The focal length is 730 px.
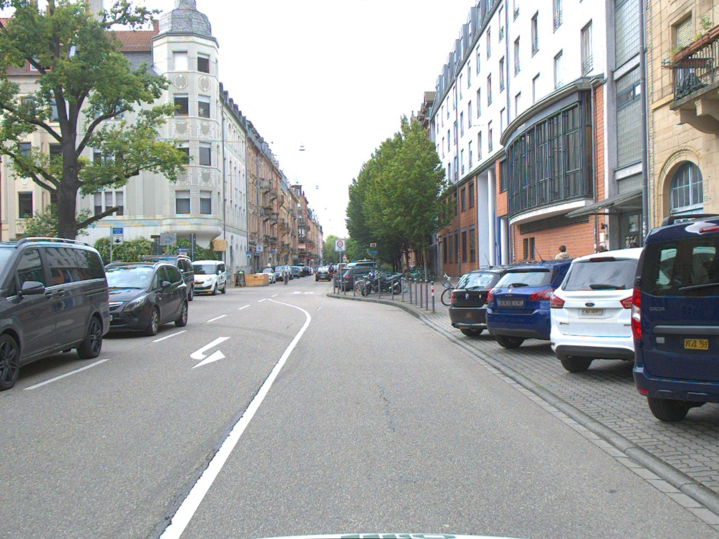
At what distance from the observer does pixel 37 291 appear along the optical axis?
9.76 meters

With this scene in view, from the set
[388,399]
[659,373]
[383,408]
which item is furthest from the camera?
[388,399]

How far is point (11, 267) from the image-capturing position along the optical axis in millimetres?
9485

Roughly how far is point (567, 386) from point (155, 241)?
41.8 metres

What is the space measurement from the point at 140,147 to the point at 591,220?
2603 centimetres

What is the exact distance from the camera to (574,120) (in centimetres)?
2900

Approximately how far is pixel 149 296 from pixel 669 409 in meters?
12.4

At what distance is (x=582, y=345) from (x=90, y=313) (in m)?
7.70

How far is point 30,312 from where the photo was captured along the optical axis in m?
9.78

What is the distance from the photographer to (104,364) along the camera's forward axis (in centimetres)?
1118

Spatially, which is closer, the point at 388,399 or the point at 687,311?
the point at 687,311

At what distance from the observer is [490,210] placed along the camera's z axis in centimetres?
4671

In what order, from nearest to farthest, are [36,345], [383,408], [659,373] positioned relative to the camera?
[659,373], [383,408], [36,345]

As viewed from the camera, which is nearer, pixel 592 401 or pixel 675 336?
pixel 675 336

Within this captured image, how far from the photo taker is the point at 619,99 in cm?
2498

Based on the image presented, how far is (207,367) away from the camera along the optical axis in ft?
35.5

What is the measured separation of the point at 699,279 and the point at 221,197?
59745mm

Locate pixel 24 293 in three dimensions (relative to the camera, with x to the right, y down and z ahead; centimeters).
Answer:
(-446, 31, 967)

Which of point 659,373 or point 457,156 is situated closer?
point 659,373

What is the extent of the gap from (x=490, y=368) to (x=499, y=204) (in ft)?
107

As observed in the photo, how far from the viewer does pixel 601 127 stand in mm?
25494

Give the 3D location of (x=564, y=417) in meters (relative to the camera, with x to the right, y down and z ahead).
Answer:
(2.06, 1.42, 7.29)

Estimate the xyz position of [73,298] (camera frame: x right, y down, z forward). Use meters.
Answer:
(-4.40, 0.43, 11.15)
